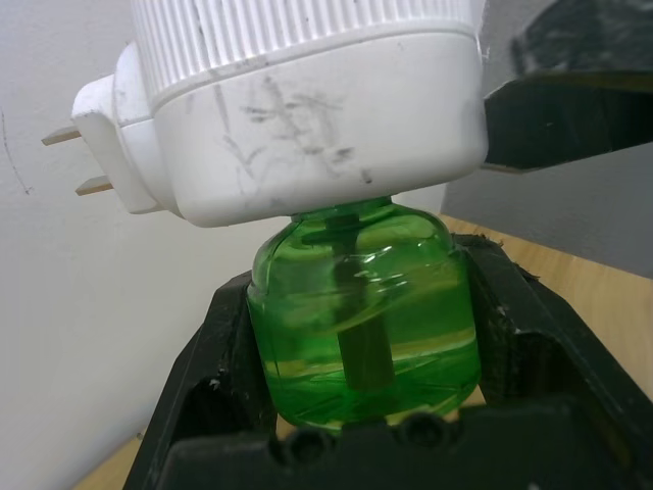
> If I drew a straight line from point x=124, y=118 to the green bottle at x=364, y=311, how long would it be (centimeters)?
~5.1 centimeters
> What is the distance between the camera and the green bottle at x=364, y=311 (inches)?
Its depth is about 2.7 inches.
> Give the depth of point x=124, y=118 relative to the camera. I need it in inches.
It's roughly 2.6 inches from the lens.
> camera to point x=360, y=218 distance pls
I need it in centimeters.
Its depth is about 7.2 centimeters.
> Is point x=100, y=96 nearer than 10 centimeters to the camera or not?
Yes
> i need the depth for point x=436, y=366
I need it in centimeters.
The depth is 7.1 centimeters.
